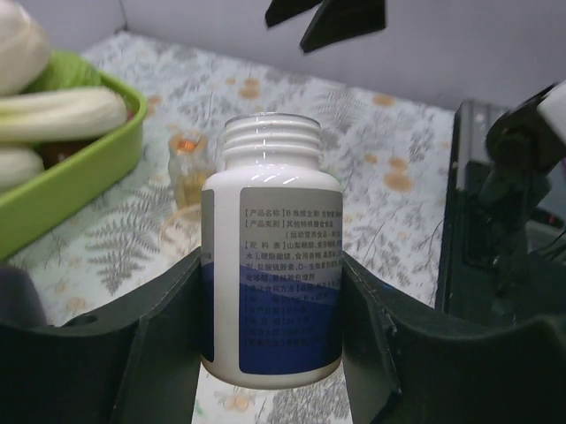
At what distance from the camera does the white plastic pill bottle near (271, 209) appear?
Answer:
Roughly 10.2 cm.
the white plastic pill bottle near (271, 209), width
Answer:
Looks like 4.6 cm.
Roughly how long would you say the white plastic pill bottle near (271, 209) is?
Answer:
It's about 8.4 cm long.
